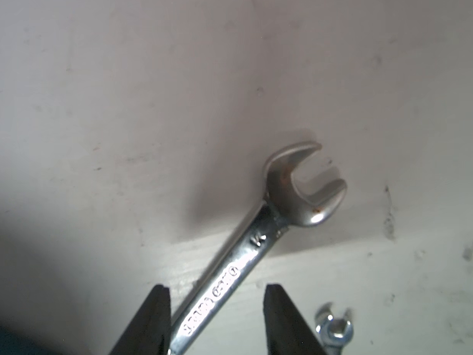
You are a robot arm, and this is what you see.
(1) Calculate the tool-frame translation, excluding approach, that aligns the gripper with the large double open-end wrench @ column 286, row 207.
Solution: right: 1.1in, up: 0.9in
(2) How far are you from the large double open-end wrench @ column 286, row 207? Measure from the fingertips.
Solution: 1.6in
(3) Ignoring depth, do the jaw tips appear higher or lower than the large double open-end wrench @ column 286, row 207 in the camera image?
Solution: lower
